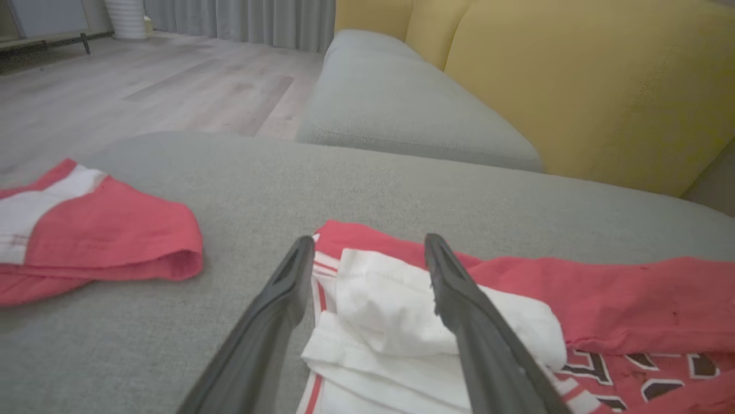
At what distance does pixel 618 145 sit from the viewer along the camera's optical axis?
1.791 feet

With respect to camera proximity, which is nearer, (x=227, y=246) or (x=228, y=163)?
(x=227, y=246)

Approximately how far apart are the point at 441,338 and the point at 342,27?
2899 mm

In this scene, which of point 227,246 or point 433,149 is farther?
point 433,149

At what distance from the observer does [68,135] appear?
1.011 meters

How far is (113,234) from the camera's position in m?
0.178

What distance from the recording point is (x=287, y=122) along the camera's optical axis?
1.438 metres

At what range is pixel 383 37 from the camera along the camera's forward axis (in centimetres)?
213.8

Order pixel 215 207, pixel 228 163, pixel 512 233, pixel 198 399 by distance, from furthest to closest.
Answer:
pixel 228 163 → pixel 512 233 → pixel 215 207 → pixel 198 399

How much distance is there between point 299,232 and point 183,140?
0.253 meters

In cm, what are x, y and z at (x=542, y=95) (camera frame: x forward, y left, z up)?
(71.9, -45.8, 32.5)

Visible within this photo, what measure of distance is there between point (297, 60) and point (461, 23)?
6.376ft

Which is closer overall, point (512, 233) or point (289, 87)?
point (512, 233)

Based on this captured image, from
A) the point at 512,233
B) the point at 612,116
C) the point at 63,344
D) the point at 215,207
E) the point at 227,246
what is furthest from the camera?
the point at 612,116

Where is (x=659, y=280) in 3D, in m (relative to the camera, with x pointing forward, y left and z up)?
(0.202, -0.221, -0.047)

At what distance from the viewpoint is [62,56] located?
1.800m

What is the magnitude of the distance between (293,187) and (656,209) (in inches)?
20.42

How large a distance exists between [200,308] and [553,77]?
2.858 feet

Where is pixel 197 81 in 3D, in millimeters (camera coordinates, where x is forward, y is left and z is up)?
(1736, 1071, 869)

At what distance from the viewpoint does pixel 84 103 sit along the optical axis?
1.246 m

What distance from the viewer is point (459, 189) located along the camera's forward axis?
33.5 centimetres

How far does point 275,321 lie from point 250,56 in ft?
10.409

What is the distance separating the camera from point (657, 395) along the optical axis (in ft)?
0.543
